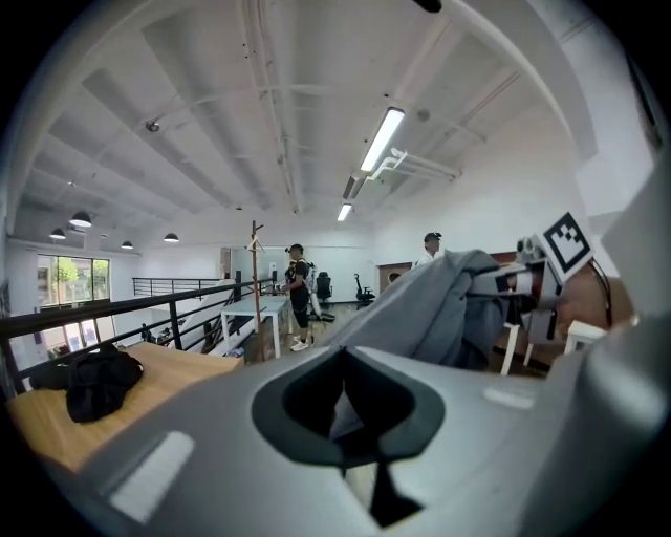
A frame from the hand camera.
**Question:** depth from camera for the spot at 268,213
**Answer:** about 5.12 m

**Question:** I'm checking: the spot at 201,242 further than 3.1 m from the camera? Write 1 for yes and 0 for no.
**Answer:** 1

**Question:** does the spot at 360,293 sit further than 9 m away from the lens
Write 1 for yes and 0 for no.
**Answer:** 0

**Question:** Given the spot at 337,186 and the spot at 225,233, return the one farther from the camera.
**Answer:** the spot at 225,233

